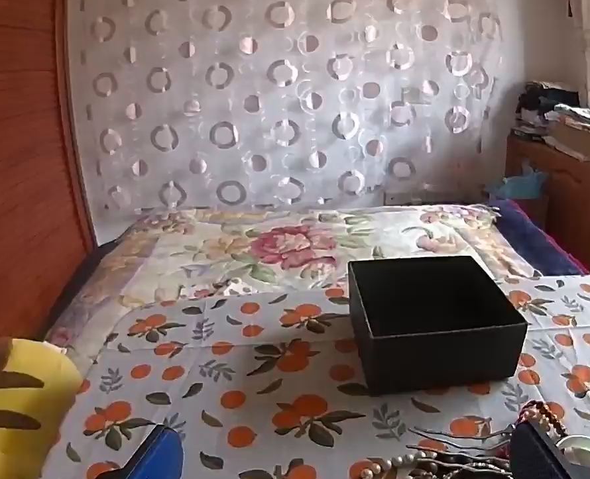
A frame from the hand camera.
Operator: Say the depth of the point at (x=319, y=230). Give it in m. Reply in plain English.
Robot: Looking through the camera, the point at (x=319, y=230) is about 1.34 m away.
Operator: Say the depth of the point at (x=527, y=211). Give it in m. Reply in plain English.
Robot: Looking through the camera, the point at (x=527, y=211) is about 1.80 m away.
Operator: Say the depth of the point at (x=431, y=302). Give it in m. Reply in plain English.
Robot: Looking through the camera, the point at (x=431, y=302) is about 0.39 m away.
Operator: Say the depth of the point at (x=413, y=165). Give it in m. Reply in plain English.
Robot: Looking through the camera, the point at (x=413, y=165) is about 2.19 m away.
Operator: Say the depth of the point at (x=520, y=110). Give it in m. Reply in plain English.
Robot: Looking through the camera, the point at (x=520, y=110) is about 2.05 m away.
